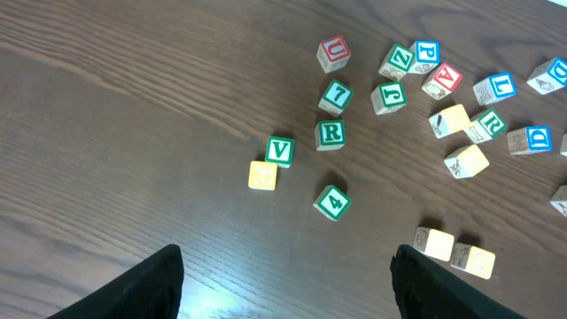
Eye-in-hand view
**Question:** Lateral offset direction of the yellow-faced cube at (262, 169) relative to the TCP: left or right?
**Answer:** Left.

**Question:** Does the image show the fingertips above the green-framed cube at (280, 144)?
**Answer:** No.

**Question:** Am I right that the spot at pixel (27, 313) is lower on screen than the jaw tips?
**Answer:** Yes.

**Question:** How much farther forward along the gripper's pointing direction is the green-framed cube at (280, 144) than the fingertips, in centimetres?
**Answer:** 23.7 centimetres.

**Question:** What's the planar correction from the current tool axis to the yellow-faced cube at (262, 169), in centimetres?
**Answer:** Left: 2.6 centimetres; down: 8.3 centimetres.

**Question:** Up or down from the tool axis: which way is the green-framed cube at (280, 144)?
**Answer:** Down.

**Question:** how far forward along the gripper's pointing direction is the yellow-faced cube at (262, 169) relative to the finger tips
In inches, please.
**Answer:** 8.6 inches.

